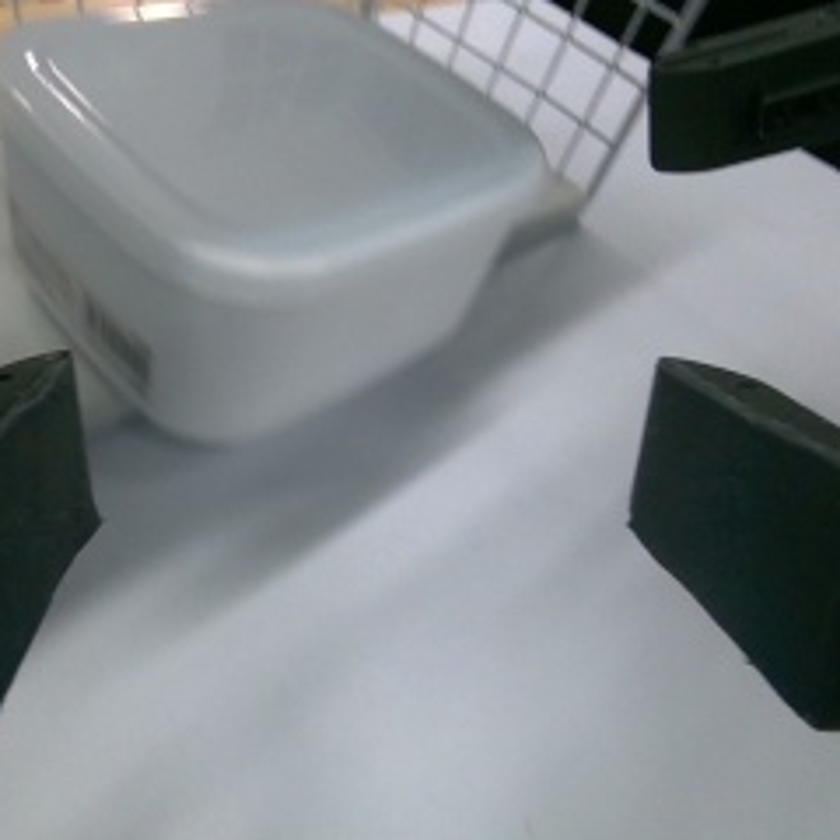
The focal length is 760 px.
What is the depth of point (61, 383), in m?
0.10
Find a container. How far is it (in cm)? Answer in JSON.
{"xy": [271, 211], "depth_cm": 16.3}
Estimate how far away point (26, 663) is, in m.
0.17
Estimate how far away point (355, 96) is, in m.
0.21
